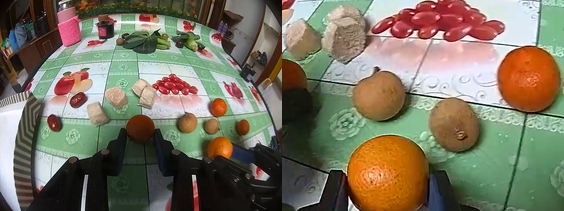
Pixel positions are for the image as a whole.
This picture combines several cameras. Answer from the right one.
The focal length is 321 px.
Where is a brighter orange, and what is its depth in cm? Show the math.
Location: (387, 176)
Opposite edges: (347, 178), (428, 178)
Apparent size = 428 - 347 = 81 px
Physical size: about 3.0 cm
Distance = focal length * physical size / apparent size = 321 * 3.0 / 81 = 11.9 cm
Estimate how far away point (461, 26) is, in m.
0.208
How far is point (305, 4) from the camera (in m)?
0.304
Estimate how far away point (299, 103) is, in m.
0.182
